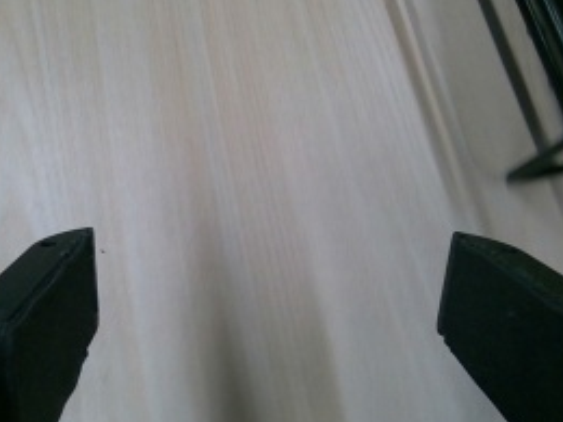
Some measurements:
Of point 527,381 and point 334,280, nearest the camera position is point 527,381.
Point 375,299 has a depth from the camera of 15.7 cm.
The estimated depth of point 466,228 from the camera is 16.7 cm.
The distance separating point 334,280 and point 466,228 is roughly 4.9 cm.
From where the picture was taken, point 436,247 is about 16.4 cm away.
